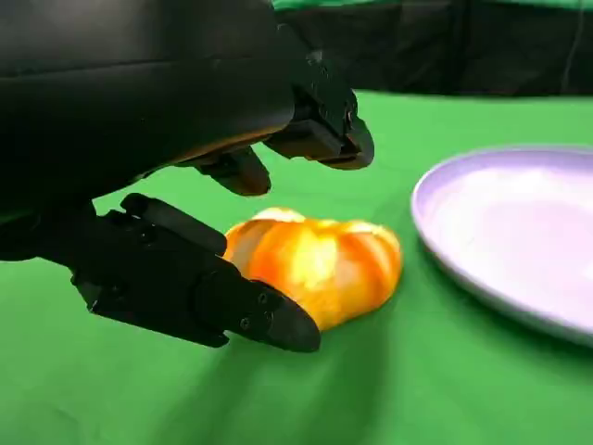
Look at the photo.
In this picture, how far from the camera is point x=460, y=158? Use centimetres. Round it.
28 cm
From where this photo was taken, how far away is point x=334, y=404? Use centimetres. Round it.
16 cm
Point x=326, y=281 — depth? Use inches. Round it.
7 in
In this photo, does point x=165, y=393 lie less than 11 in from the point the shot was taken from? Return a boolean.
true
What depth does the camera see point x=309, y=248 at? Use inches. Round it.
7 in
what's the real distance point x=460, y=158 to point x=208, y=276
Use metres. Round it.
0.25 m
